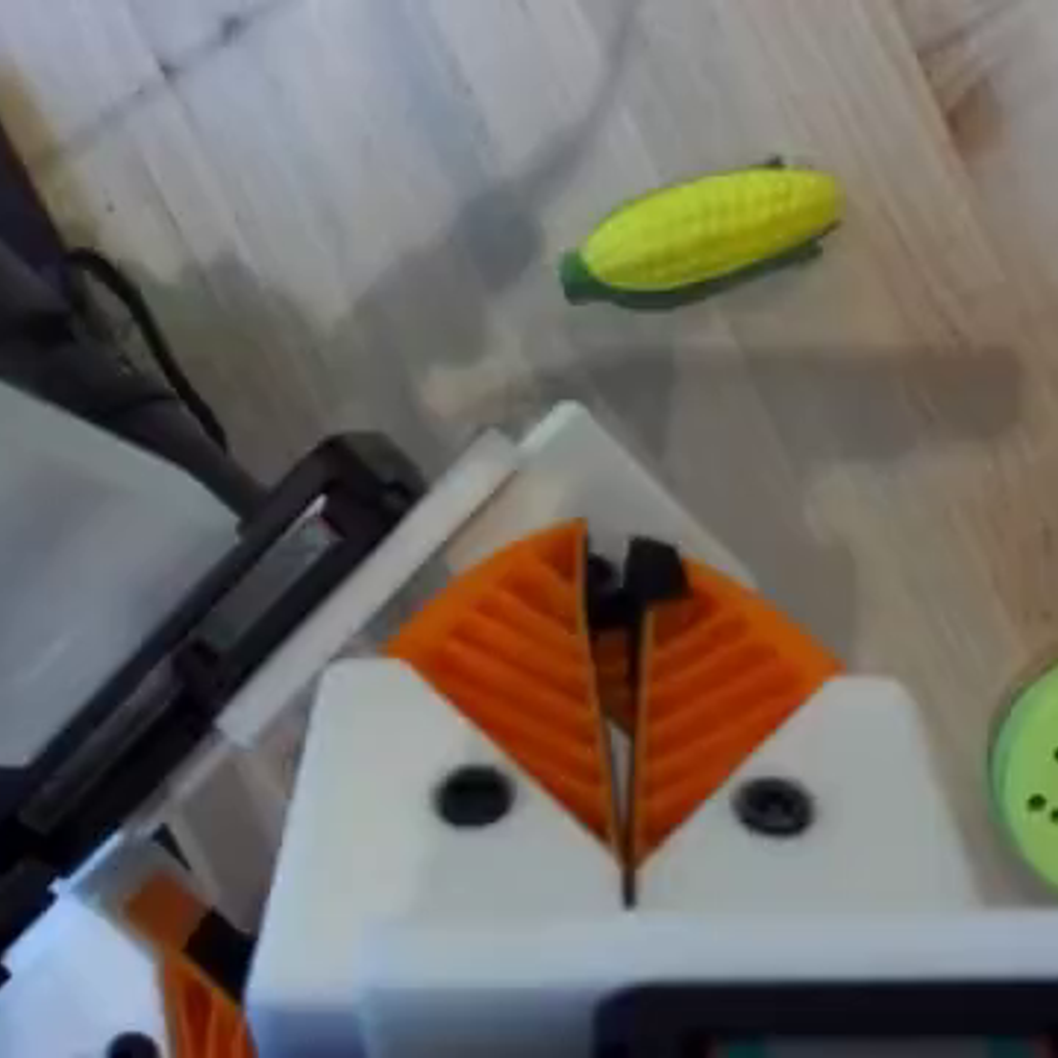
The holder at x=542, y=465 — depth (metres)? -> 0.197 metres
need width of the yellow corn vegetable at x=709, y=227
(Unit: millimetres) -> 36 millimetres
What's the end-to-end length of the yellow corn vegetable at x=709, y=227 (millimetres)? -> 94 millimetres
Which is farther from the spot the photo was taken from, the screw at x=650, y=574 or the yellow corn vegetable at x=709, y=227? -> the yellow corn vegetable
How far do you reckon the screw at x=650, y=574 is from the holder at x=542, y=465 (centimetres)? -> 3.2 centimetres
